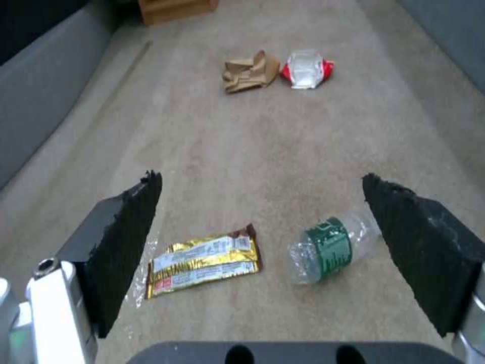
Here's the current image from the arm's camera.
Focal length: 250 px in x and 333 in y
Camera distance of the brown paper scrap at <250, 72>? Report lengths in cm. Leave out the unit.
73.9
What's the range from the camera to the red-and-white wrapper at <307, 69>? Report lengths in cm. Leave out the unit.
70.1
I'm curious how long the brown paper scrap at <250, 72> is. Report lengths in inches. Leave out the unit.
7.2
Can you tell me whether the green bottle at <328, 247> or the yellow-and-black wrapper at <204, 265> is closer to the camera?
green bottle
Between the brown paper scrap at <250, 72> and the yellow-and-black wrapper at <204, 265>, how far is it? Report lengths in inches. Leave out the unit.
19.1
